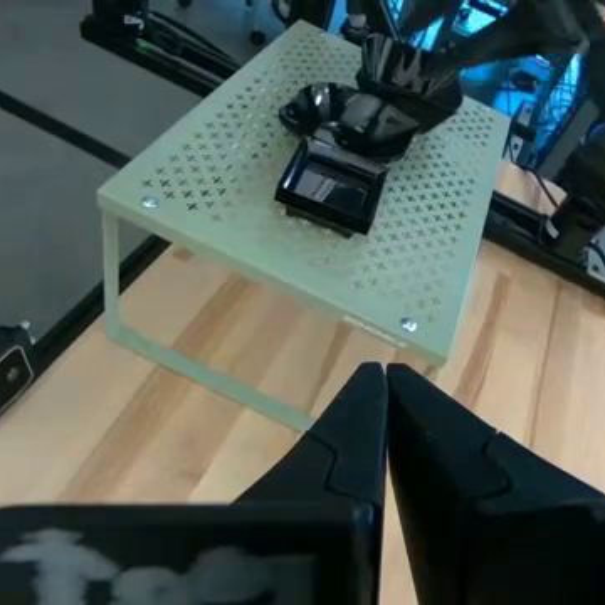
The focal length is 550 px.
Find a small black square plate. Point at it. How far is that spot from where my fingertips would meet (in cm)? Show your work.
Where the fingertips would meet: at (397, 392), depth: about 10.9 cm
Small black square plate: at (331, 184), depth: about 35.2 cm
Forward = object depth - fingertip depth = 35.2 - 10.9 = 24.3 cm
Right of the fingertips: about -1.9 cm
Down from the fingertips: about -9.2 cm
Distance = sqrt(forward^2 + right^2 + down^2) = sqrt(24.3^2 + (-1.9)^2 + (-9.2)^2) = 26.1 cm
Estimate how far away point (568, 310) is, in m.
0.611
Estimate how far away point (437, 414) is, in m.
0.081
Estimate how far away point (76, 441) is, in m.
0.375
